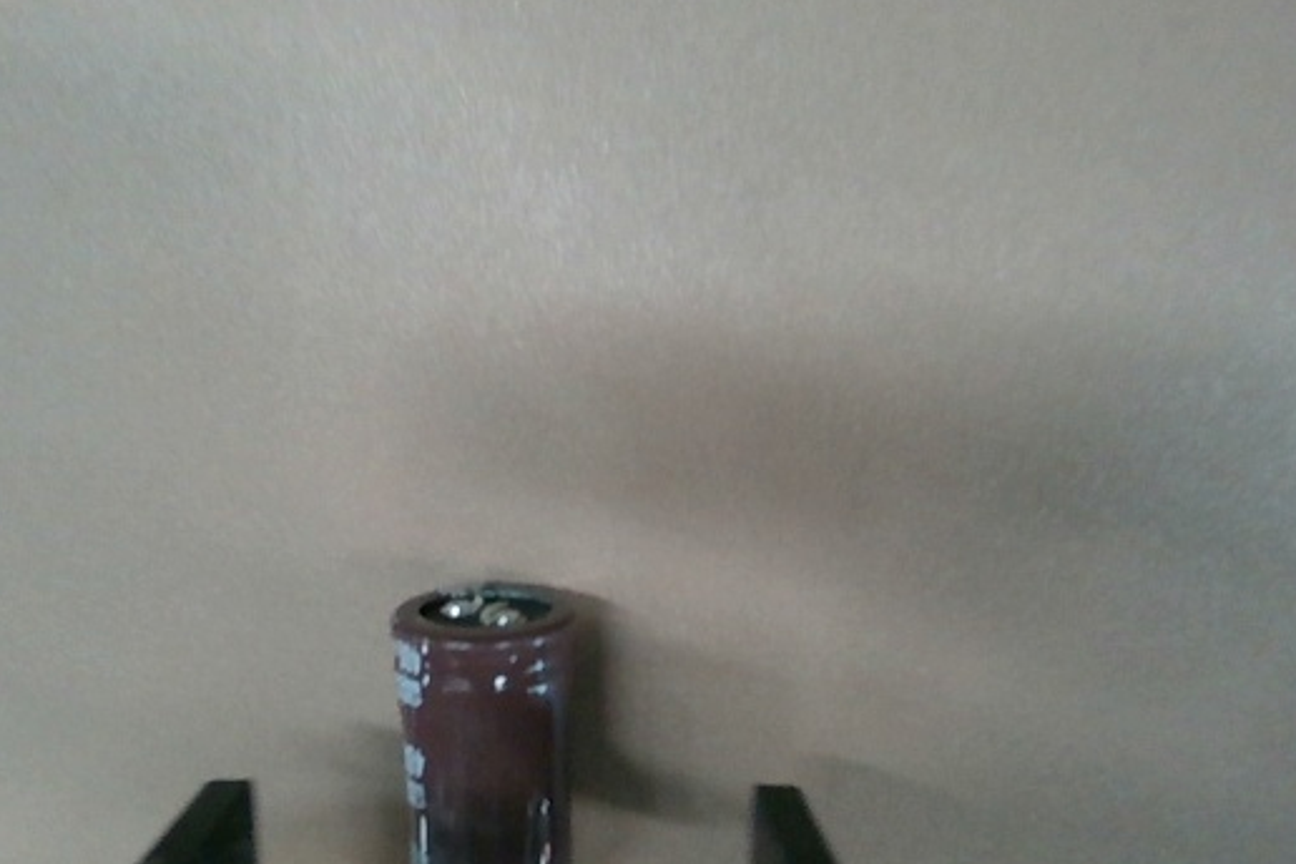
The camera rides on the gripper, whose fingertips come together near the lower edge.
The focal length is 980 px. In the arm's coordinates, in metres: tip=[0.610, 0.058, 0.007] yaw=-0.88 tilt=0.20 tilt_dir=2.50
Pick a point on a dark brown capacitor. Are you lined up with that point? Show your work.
Dark brown capacitor: pixel (491, 787)
Going straight down, the gripper lands at: (502, 848)
Error right in the picture ≈ 0.002 m
Error up in the picture ≈ 0.017 m
Picture right, in the arm's axes = (cos(yaw), sin(yaw)) = (cos(-0.88), sin(-0.88)) = (0.637, -0.771)
Picture up, in the arm's axes = (-sin(yaw), cos(yaw)) = (0.771, 0.637)
Move = error right × picture right + error up × picture up = 0.002 × (0.637, -0.771) + 0.017 × (0.771, 0.637) = (0.014, 0.009) m
Target = tip + move = (0.610, 0.058) + (0.014, 0.009) = (0.624, 0.067) m
Distance to move = √(0.014² + 0.009²) = 0.017 m
Lined up (within 0.02 m)? 0.017 < 0.02, so yes
